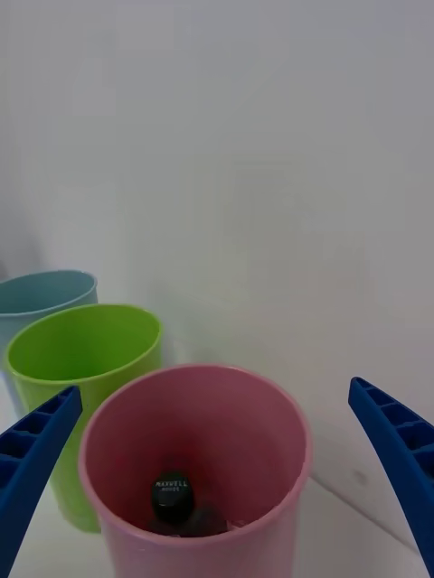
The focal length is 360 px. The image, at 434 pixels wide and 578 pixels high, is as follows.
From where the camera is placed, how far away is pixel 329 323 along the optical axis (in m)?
0.386

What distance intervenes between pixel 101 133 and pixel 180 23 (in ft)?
0.823

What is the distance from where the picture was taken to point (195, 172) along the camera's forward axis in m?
0.466

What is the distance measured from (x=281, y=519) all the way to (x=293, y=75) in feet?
1.194

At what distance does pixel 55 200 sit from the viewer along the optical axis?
844mm

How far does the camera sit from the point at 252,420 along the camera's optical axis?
32.5 centimetres

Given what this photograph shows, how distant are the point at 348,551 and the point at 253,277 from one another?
324 mm

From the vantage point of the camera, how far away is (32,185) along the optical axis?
92.3 cm

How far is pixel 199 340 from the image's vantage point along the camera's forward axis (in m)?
0.575

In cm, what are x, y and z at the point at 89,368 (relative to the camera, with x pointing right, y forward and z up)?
(-16.8, 48.3, -10.5)

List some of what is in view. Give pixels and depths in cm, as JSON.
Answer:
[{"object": "PET bottle", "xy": [174, 501], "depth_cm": 31.1}]

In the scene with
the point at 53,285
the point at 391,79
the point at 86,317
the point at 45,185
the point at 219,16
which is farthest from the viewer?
the point at 45,185

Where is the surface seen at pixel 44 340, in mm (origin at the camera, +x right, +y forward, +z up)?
(-203, 426, -59)

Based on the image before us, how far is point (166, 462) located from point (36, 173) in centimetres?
80.6

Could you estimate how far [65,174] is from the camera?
29.97 inches

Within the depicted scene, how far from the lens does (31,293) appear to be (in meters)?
0.567

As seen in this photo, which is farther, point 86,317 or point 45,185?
point 45,185

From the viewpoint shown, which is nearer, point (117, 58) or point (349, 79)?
point (349, 79)
